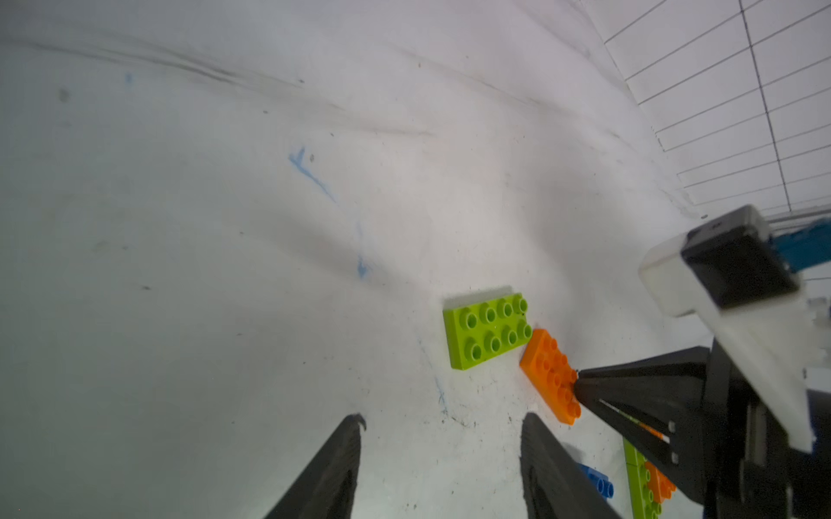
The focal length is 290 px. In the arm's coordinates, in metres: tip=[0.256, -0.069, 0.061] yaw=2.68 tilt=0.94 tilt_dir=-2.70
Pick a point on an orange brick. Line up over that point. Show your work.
Orange brick: pixel (543, 363)
Spot straight below the gripper: (358, 399)
Offset right in the picture ≈ 0.134 m
Offset up in the picture ≈ 0.007 m
Picture right, in the arm's axes = (cos(yaw), sin(yaw)) = (cos(2.68), sin(2.68)) = (-0.895, 0.445)
Picture up, in the arm's axes = (-sin(yaw), cos(yaw)) = (-0.445, -0.895)
Move = offset right × picture right + offset up × picture up = 0.134 × (-0.895, 0.445) + 0.007 × (-0.445, -0.895) = (-0.123, 0.053) m
Goal = tip + move = (0.256, -0.069) + (-0.123, 0.053) = (0.133, -0.016) m
Length of the move = √((-0.123)² + 0.053²) = 0.134 m
Lined up before moving (within 0.02 m)? 0.134 ≥ 0.02, so no
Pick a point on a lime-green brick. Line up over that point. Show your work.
Lime-green brick: pixel (489, 327)
Spot straight below the gripper: (358, 399)
Offset right in the picture ≈ 0.077 m
Offset up in the picture ≈ 0.029 m
Picture right, in the arm's axes = (cos(yaw), sin(yaw)) = (cos(2.68), sin(2.68)) = (-0.895, 0.445)
Picture up, in the arm's axes = (-sin(yaw), cos(yaw)) = (-0.445, -0.895)
Move = offset right × picture right + offset up × picture up = 0.077 × (-0.895, 0.445) + 0.029 × (-0.445, -0.895) = (-0.082, 0.008) m
Goal = tip + move = (0.256, -0.069) + (-0.082, 0.008) = (0.174, -0.061) m
Length of the move = √((-0.082)² + 0.008²) = 0.082 m
Lined up before moving (within 0.02 m)? 0.082 ≥ 0.02, so no
